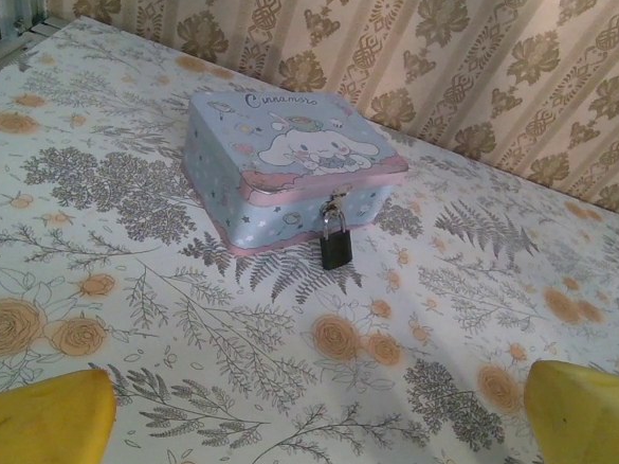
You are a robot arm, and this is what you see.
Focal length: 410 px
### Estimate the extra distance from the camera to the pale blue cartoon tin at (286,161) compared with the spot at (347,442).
64 millimetres

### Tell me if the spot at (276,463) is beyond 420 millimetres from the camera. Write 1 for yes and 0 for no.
0

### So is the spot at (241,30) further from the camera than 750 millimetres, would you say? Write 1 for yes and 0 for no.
0

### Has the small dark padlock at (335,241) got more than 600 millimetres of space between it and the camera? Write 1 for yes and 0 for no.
0

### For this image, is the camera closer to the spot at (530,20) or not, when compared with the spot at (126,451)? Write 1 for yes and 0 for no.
0

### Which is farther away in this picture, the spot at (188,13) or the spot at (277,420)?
the spot at (188,13)

